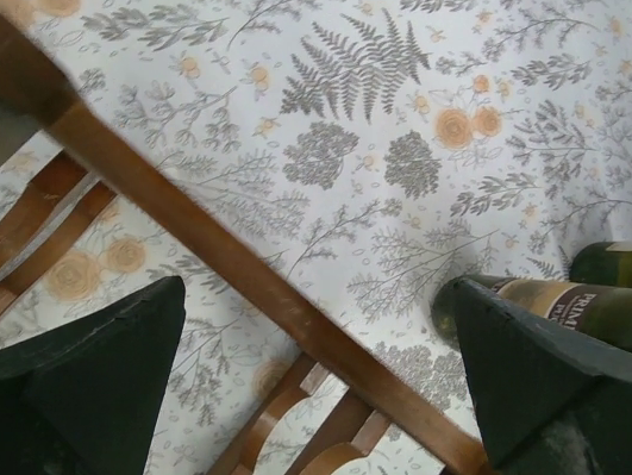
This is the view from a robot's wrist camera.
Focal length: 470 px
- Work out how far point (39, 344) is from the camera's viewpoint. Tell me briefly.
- Point (39, 344) has a depth from the camera of 8.9 centimeters.
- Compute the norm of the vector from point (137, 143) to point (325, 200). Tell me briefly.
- The direct distance between point (137, 143) and point (325, 200) works out to 16.2 centimeters.
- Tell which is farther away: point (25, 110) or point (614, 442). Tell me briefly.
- Comparing how far point (25, 110) and point (614, 442) are from the camera, the farther is point (25, 110).
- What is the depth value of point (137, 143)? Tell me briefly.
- From the lens, point (137, 143) is about 36.6 centimeters away.
